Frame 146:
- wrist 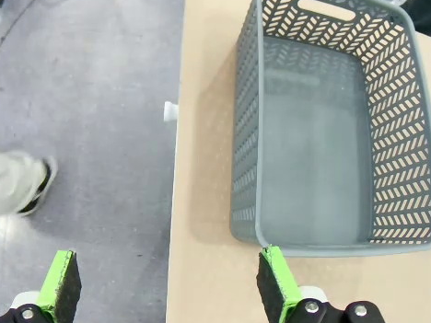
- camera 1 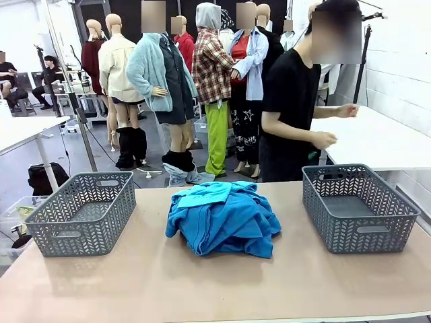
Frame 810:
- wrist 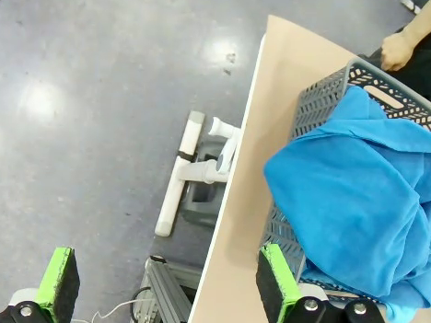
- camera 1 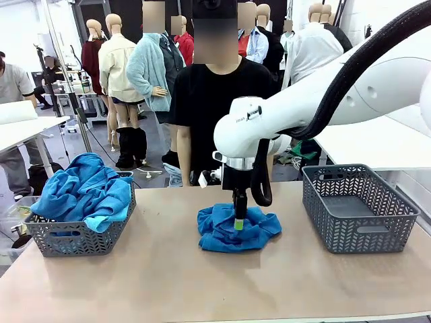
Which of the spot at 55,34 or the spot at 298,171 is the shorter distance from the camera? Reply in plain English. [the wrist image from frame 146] Between the spot at 55,34 and the spot at 298,171, the one that comes first in depth is the spot at 298,171.
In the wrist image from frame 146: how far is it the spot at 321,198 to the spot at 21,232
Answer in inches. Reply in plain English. Measured point to point, the spot at 321,198 and the spot at 21,232 are 44.0 inches apart.
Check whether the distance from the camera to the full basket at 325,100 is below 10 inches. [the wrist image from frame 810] nope
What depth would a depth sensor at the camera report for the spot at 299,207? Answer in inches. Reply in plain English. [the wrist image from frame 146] The depth of the spot at 299,207 is 15.9 inches.
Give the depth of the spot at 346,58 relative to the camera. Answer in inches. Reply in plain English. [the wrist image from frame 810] The camera is separated from the spot at 346,58 by 20.9 inches.
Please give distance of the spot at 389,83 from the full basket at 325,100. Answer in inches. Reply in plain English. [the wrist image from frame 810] The 3D distance between the spot at 389,83 and the full basket at 325,100 comes to 3.9 inches.
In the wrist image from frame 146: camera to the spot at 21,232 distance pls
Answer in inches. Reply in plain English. The range from the camera to the spot at 21,232 is 42.9 inches.
